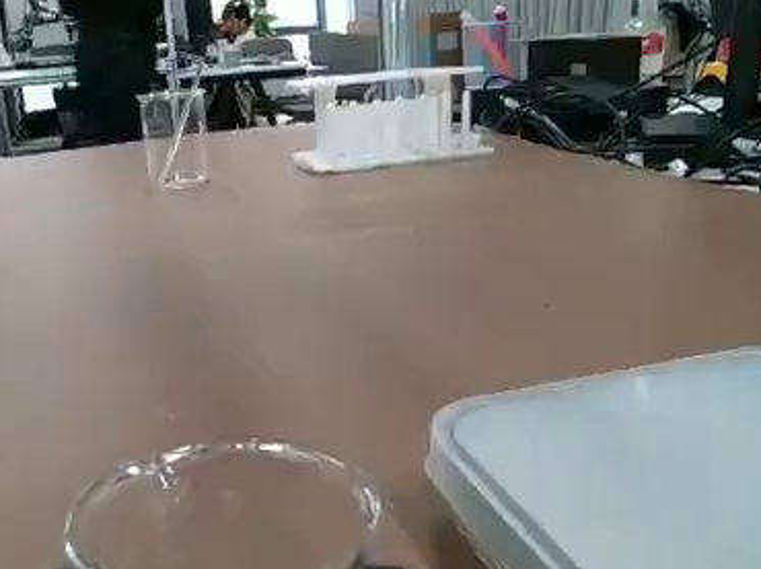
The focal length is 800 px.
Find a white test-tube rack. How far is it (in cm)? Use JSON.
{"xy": [397, 126], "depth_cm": 90.9}
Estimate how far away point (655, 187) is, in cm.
70.7
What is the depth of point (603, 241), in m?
0.555
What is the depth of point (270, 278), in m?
0.528
